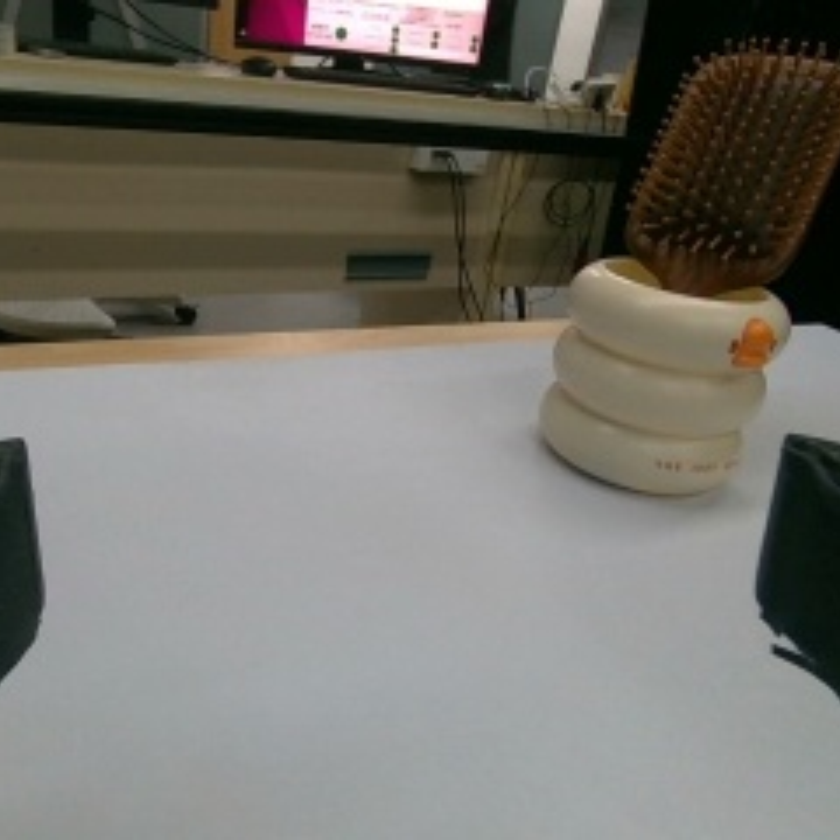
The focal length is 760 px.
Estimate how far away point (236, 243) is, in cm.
155.4
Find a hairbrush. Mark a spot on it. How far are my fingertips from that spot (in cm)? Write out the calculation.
Where the fingertips would meet: at (381, 470), depth ≈ 11.4 cm
Hairbrush: at (764, 106), depth ≈ 36.6 cm
Ahead = object depth − fingertip depth = 36.6 − 11.4 = 25.2 cm
Right of the fingertips ≈ 20.8 cm
Down from the fingertips ≈ -16.0 cm
Distance = √(ahead² + right² + down²) = √(25.2² + 20.8² + (-16.0)²) = 36.4 cm
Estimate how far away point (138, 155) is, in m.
1.394
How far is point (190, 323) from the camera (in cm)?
223.5
